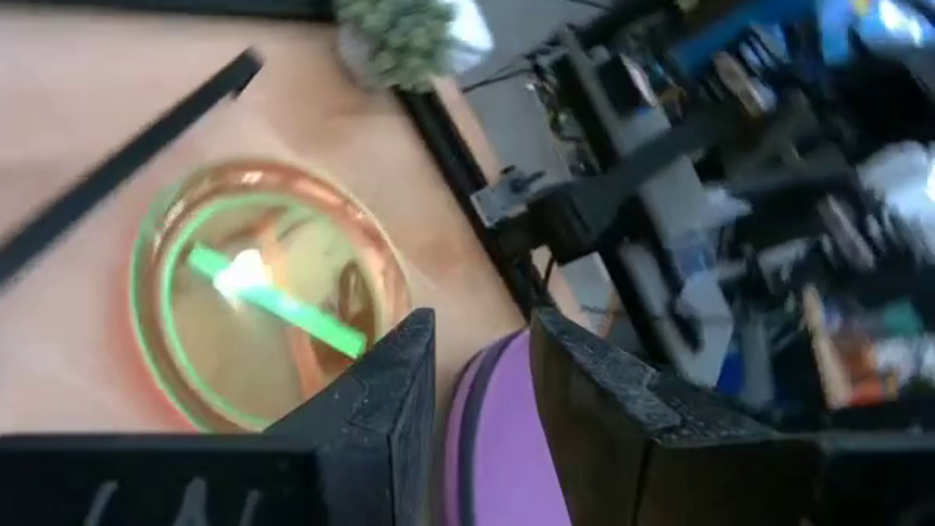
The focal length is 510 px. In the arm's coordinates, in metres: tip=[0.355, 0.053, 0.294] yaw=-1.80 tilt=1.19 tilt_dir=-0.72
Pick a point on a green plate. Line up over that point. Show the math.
Green plate: at (265, 302)
Spot straight below the gripper: (39, 494)
Error right in the picture ~ 0.025 m
Error up in the picture ~ 0.075 m
Picture right, in the arm's axes = (cos(yaw), sin(yaw)) = (cos(-1.80), sin(-1.80)) = (-0.227, -0.974)
Picture up, in the arm's axes = (-sin(yaw), cos(yaw)) = (0.974, -0.227)
Move = error right * picture right + error up * picture up = 0.025 * (-0.227, -0.974) + 0.075 * (0.974, -0.227) = (0.067, -0.041) m
Goal = tip + move = (0.355, 0.053) + (0.067, -0.041) = (0.422, 0.012) m
Length of the move = sqrt(0.067**2 + (-0.041)**2) = 0.079 m
Already lined up (within 0.02 m)? 0.079 >= 0.02, so no
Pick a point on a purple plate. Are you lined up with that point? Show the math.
Purple plate: at (493, 431)
Spot straight below the gripper: (39, 494)
Error right in the picture ~ 0.145 m
Error up in the picture ~ 0.029 m
Picture right, in the arm's axes = (cos(yaw), sin(yaw)) = (cos(-1.80), sin(-1.80)) = (-0.227, -0.974)
Picture up, in the arm's axes = (-sin(yaw), cos(yaw)) = (0.974, -0.227)
Move = error right * picture right + error up * picture up = 0.145 * (-0.227, -0.974) + 0.029 * (0.974, -0.227) = (-0.005, -0.148) m
Goal = tip + move = (0.355, 0.053) + (-0.005, -0.148) = (0.350, -0.095) m
Length of the move = sqrt((-0.005)**2 + (-0.148)**2) = 0.148 m
Lined up (within 0.02 m)? 0.148 >= 0.02, so no
